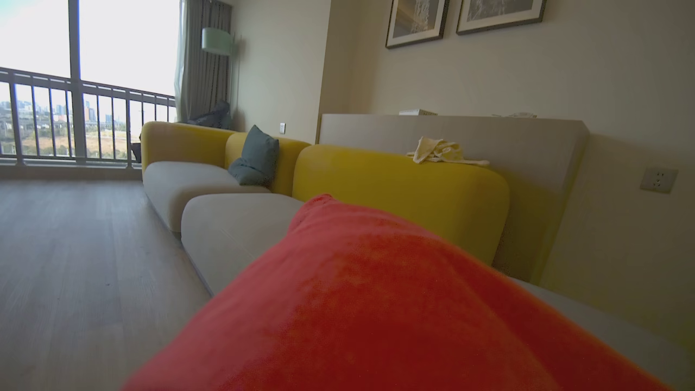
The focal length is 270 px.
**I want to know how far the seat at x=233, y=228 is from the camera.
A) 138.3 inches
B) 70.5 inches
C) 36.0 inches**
C

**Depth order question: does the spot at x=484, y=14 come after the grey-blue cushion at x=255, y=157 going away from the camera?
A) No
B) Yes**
A

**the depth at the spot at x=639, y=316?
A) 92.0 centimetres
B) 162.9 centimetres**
A

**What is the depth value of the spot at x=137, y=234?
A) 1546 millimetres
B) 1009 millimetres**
A

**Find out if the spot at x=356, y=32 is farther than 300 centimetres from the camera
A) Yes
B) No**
B

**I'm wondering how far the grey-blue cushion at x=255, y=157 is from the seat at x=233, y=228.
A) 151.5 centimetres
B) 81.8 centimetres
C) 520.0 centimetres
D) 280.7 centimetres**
B

